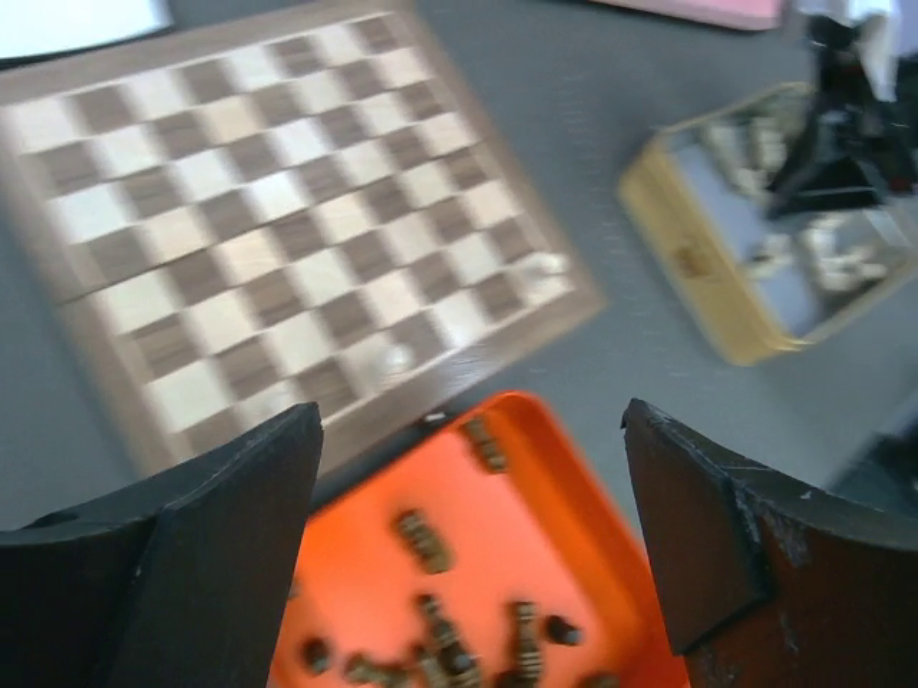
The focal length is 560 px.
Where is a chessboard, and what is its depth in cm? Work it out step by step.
Pixel: (276, 214)
Endpoints: (68, 329), (472, 97)
Apparent size = √((472 - 68)² + (329 - 97)²) = 466 px
Real size ≈ 29.1 cm
Depth = focal length × real size / apparent size = 560 × 29.1 / 466 = 35.0 cm
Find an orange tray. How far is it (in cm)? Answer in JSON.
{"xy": [534, 531], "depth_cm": 34.5}
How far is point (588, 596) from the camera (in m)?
0.343
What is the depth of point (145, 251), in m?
0.305
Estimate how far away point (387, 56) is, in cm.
39.0
